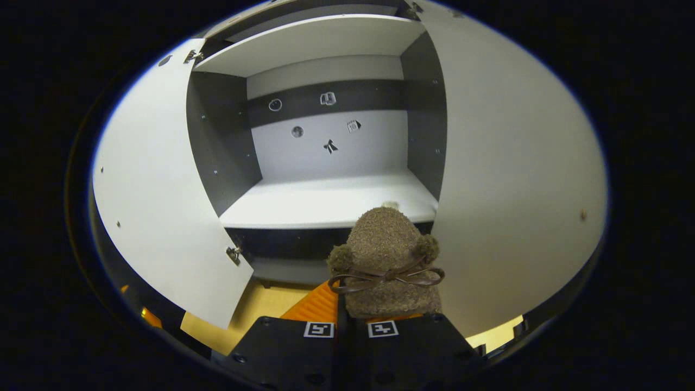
- Which of the spot at pixel (x=224, y=255) and the spot at pixel (x=280, y=267) is at the front, depth-wise?
- The spot at pixel (x=224, y=255)
- Is the cabinet at (x=326, y=201) farther from the camera than the spot at pixel (x=361, y=323)? Yes or no?
- Yes
- Give me the depth of the spot at pixel (x=457, y=306). Report lengths in mm.
- 188 mm
